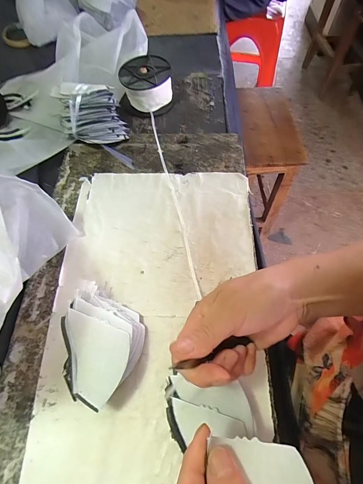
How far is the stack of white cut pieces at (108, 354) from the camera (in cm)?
30.6
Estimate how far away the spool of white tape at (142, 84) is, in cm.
52.1
